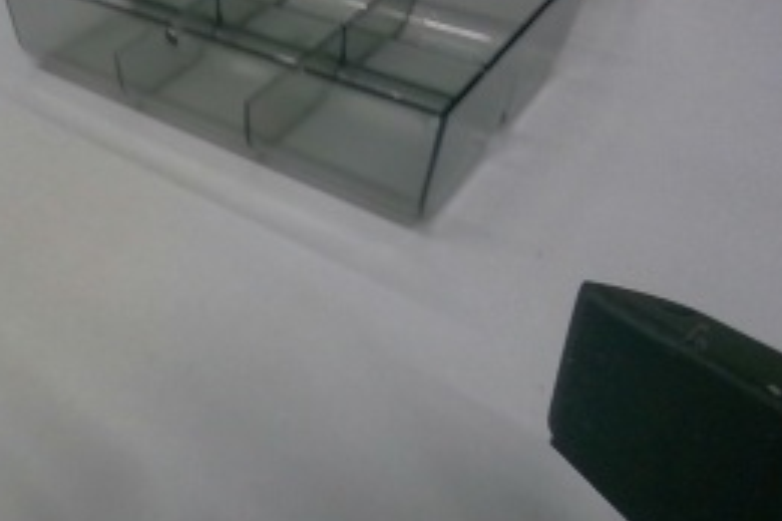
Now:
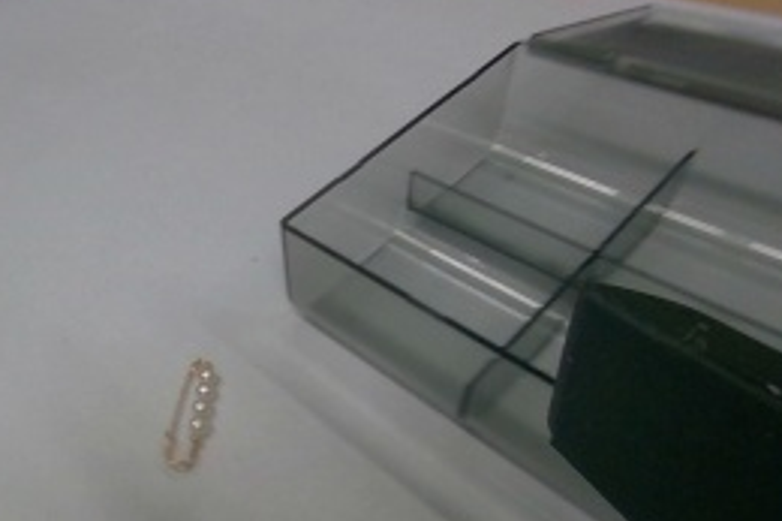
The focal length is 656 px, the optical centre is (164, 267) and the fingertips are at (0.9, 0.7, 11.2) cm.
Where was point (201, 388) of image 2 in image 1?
out of view
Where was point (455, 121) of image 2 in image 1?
out of view
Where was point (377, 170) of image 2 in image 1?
out of view
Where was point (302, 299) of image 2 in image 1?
[29, 41]
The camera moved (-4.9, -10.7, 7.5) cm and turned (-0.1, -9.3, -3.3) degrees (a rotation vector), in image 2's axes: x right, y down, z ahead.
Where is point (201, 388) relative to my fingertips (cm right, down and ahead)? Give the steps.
Match in image 1: out of view, so can't triangulate
Depth by eye ≈ 20.2 cm
Right of the camera = (x - centre x) · depth / focal length = (201 - 164) · 20.2 / 656 = 1.1 cm
Down from the camera = (y - centre y) · depth / focal length = (388 - 267) · 20.2 / 656 = 3.7 cm
Offset = (right, down, depth) - fingertips = (1.1, 3.7, 20.2) - (0.9, 0.7, 11.2) = (0.2, 3.0, 9.0) cm
Between the fingers? no
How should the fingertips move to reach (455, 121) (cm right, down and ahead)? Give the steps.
Match in image 1: out of view, so can't triangulate
Depth by eye ≈ 22.1 cm
Right of the camera = (x - centre x) · depth / focal length = (455 - 164) · 22.1 / 656 = 9.8 cm
Down from the camera = (y - centre y) · depth / focal length = (121 - 267) · 22.1 / 656 = -4.9 cm
Offset = (right, down, depth) - fingertips = (9.8, -4.9, 22.1) - (0.9, 0.7, 11.2) = (8.9, -5.6, 10.9) cm
Between the fingers? no
